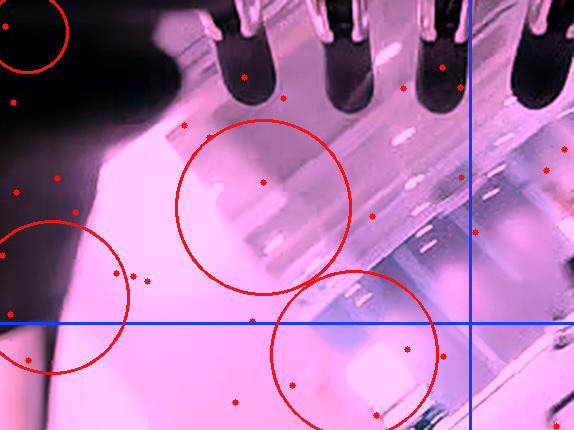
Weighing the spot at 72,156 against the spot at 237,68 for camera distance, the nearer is the spot at 72,156.
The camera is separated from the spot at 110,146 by 6.1 cm.
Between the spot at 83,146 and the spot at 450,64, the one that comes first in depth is the spot at 83,146.
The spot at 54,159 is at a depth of 5.7 cm.
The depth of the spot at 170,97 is 6.2 cm.
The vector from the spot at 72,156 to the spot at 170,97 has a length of 1.0 cm.
